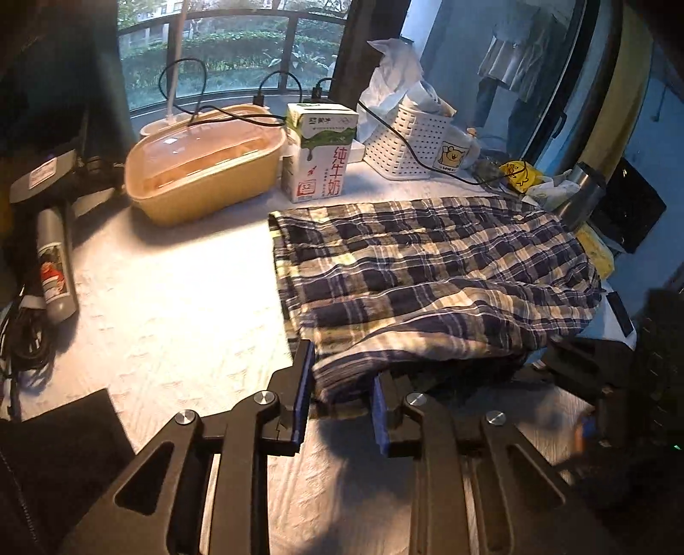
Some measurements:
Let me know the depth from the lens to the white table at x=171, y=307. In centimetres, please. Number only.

17.2

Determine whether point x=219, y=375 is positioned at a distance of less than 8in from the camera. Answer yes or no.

yes

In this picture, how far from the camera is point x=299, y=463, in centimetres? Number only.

13.0

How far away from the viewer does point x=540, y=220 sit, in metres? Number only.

0.296

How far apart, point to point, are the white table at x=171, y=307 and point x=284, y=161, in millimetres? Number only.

192

